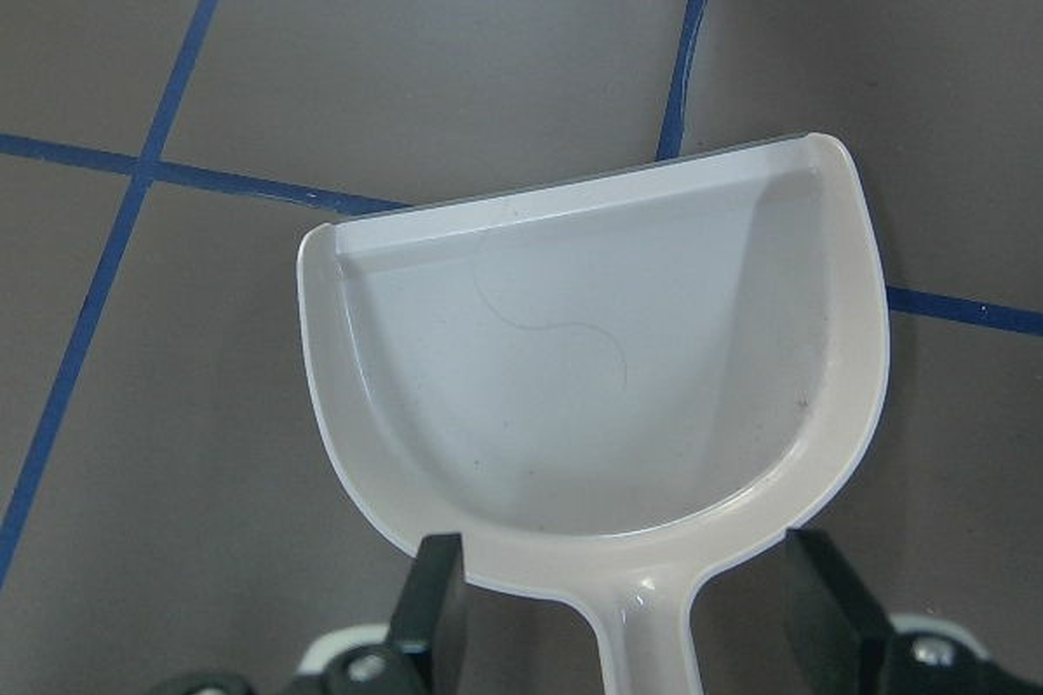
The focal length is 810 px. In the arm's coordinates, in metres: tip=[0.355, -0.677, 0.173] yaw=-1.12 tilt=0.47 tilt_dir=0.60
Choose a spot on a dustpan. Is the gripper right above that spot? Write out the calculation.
Dustpan: pixel (613, 378)
Spot straight below the gripper: (627, 572)
Error right in the picture: about -0.002 m
Error up in the picture: about 0.076 m
Picture right, in the arm's axes = (cos(yaw), sin(yaw)) = (cos(-1.12), sin(-1.12)) = (0.436, -0.900)
Picture up, in the arm's axes = (-sin(yaw), cos(yaw)) = (0.900, 0.436)
Move = error right * picture right + error up * picture up = -0.002 * (0.436, -0.900) + 0.076 * (0.900, 0.436) = (0.068, 0.035) m
Goal = tip + move = (0.355, -0.677) + (0.068, 0.035) = (0.423, -0.642) m
Length of the move = sqrt(0.068^2 + 0.035^2) = 0.076 m
Lined up (within 0.02 m)? 0.076 >= 0.02, so no
